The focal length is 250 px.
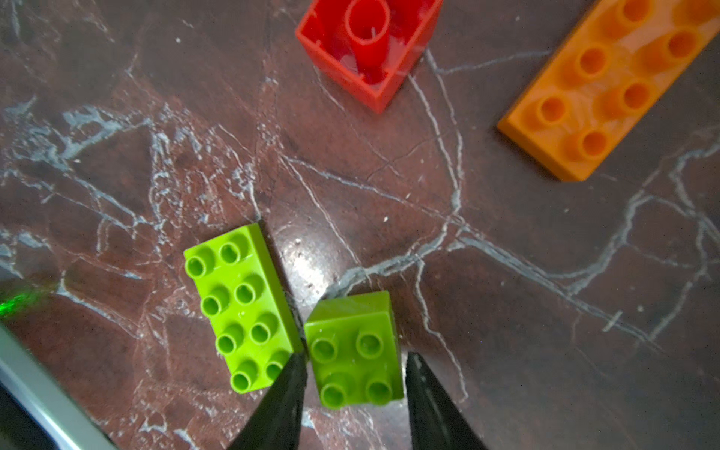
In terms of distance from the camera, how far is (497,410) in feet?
0.347

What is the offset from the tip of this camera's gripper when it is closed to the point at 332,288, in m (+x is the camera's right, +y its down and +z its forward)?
(-0.010, -0.023, 0.015)

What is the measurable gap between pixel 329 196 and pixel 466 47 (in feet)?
0.237

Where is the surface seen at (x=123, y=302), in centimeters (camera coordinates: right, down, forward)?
(-11.4, 3.8, 12.5)

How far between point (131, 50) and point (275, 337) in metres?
0.131

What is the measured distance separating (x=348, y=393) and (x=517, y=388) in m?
0.071

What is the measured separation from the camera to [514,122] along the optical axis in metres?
0.084

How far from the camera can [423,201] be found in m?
0.100

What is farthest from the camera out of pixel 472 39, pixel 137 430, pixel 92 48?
pixel 137 430

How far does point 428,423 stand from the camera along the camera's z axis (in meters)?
0.069

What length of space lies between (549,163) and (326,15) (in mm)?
88

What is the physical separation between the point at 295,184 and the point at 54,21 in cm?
13.0

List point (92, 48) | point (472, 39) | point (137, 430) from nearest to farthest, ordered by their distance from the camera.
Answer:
point (472, 39) → point (92, 48) → point (137, 430)

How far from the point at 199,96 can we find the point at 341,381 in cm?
12.1

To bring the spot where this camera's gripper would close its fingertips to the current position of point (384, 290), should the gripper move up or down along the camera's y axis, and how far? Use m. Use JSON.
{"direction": "up", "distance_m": 0.023}

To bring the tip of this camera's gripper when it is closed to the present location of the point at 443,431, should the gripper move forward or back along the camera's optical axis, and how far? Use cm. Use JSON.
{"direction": "back", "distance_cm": 3.5}

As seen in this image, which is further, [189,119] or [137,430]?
[137,430]

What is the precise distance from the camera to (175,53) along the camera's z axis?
4.21 inches

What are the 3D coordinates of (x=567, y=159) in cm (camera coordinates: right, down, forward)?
(7.0, -1.9, 8.3)

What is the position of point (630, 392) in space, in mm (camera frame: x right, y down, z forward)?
(107, 62, 98)

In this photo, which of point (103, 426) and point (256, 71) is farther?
point (103, 426)

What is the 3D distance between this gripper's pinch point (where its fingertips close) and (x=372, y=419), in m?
0.039

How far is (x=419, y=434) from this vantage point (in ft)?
0.262

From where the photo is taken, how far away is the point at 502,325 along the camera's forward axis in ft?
0.333

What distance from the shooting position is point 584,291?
0.096 metres

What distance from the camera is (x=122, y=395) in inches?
5.20

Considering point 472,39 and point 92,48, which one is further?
point 92,48
